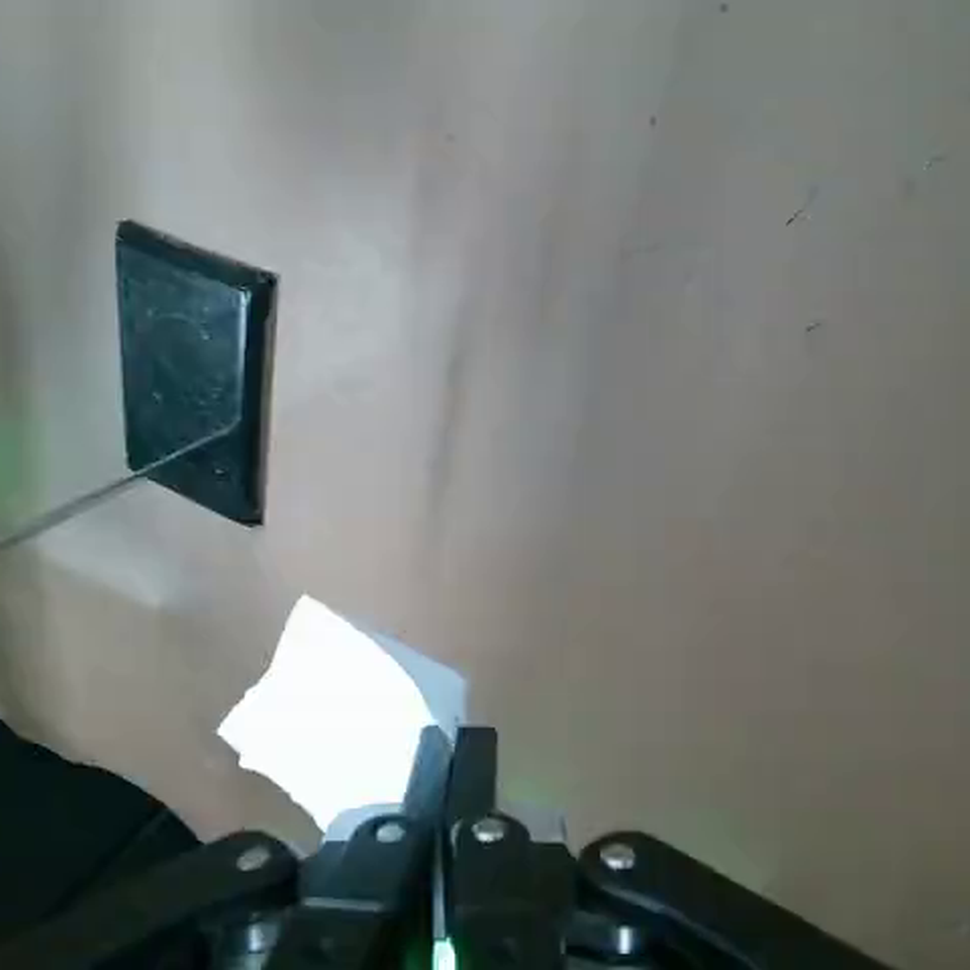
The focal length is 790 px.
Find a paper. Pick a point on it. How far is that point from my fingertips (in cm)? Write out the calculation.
Where the fingertips would meet: at (462, 762), depth ~ 15.6 cm
Paper: at (340, 702), depth ~ 17.3 cm
Ahead = object depth - fingertip depth = 17.3 - 15.6 = 1.7 cm
Right of the fingertips ~ -2.8 cm
Down from the fingertips ~ -0.7 cm
Distance = sqrt(ahead**2 + right**2 + down**2) = sqrt(1.7**2 + (-2.8)**2 + (-0.7)**2) = 3.3 cm
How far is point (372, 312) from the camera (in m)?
0.51
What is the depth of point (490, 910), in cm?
8.4
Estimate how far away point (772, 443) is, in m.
0.43
